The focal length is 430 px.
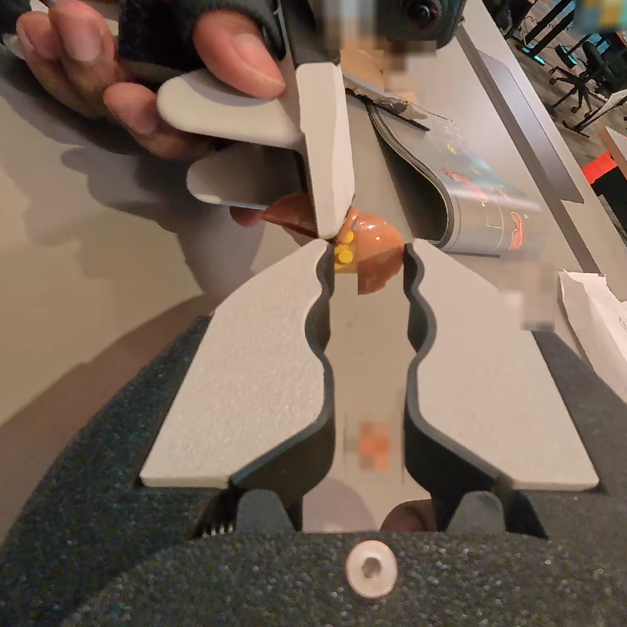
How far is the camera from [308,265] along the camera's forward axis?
0.112m

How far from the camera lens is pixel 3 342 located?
0.511 feet

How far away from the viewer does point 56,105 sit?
0.646ft

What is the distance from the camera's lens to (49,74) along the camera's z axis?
166 millimetres

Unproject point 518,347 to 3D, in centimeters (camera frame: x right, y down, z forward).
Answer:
(4.3, 0.6, 8.3)

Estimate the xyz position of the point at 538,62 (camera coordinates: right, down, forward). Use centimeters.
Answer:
(247.8, -275.9, 411.1)

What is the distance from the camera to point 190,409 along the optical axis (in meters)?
0.078

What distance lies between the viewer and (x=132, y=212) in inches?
7.67

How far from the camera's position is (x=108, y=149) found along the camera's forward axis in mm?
201

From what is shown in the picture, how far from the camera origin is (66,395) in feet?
0.519

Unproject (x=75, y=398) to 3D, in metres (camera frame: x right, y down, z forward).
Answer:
(-0.077, 0.027, 0.159)

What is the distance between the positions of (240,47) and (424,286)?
0.303 feet

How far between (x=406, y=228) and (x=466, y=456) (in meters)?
0.245

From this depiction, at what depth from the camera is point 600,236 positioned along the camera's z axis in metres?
0.503
